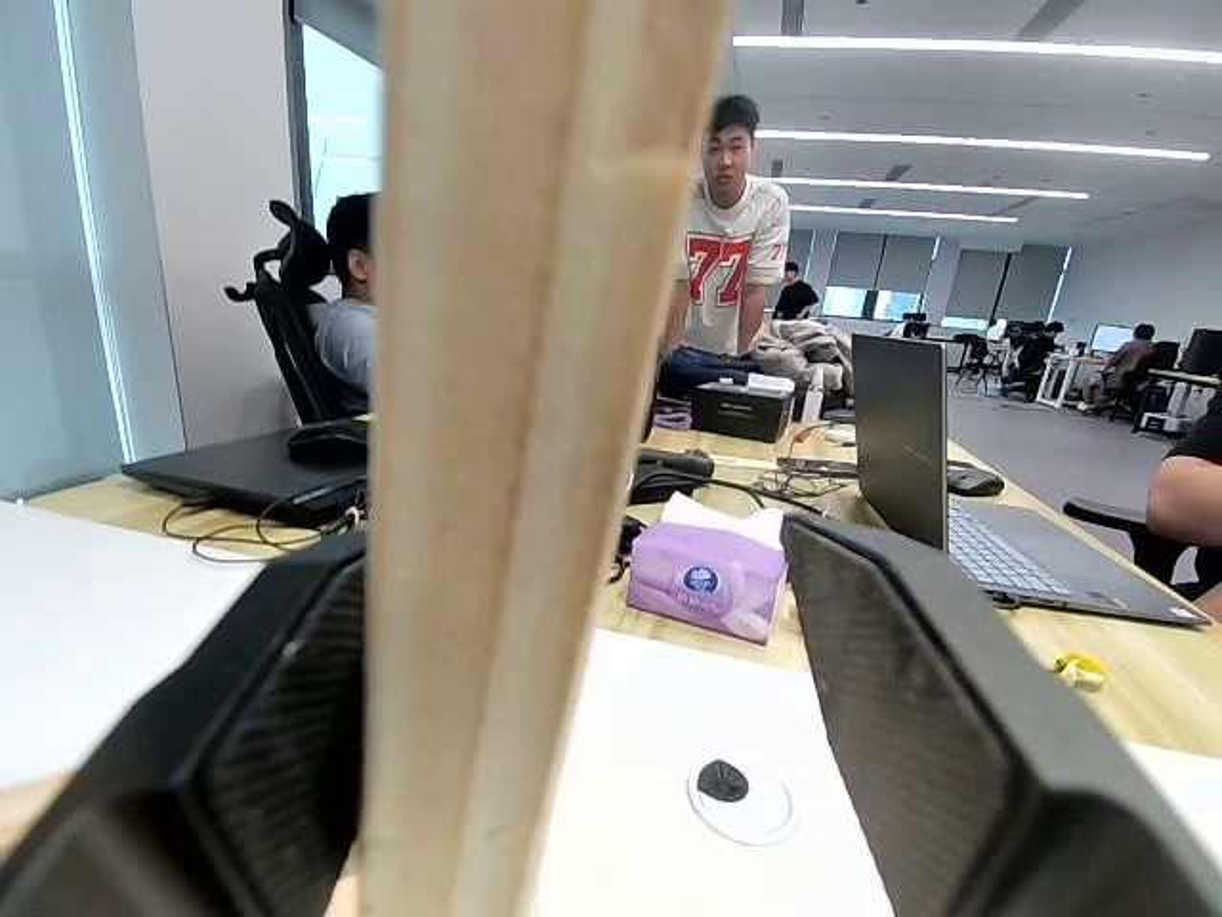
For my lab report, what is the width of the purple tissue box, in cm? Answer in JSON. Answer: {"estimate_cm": 7.8}
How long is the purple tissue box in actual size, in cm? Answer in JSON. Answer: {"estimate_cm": 12.0}
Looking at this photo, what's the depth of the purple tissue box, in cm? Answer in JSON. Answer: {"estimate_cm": 45.8}
